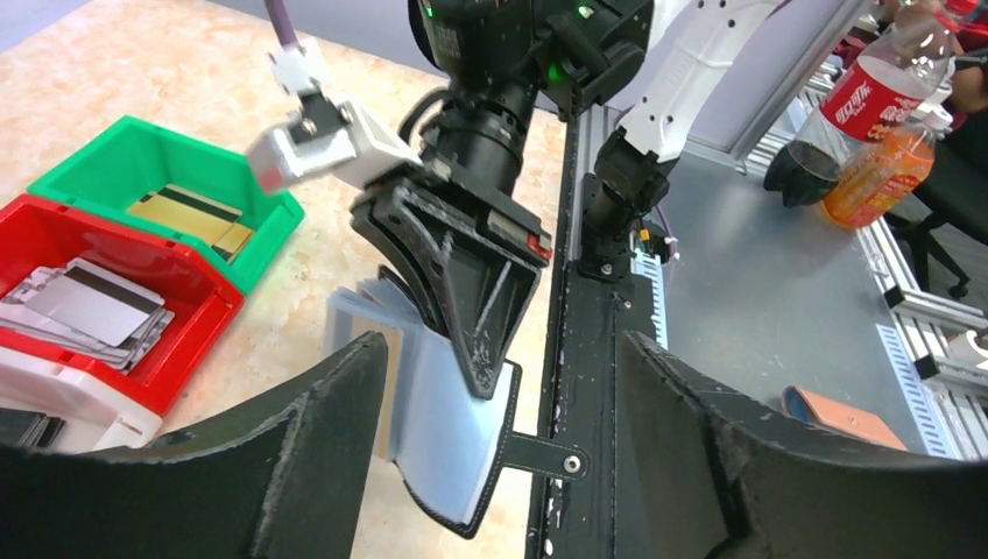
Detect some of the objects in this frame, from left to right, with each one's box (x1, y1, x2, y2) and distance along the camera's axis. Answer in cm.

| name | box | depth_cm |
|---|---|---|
| red plastic bin | [0, 194, 244, 417] | 41.4 |
| white plastic bin | [0, 347, 163, 453] | 36.7 |
| green plastic bin | [28, 116, 304, 296] | 48.7 |
| gray metal plate | [663, 154, 925, 452] | 69.0 |
| coca-cola bottle | [763, 0, 979, 207] | 67.2 |
| orange soda bottle | [823, 107, 952, 228] | 76.9 |

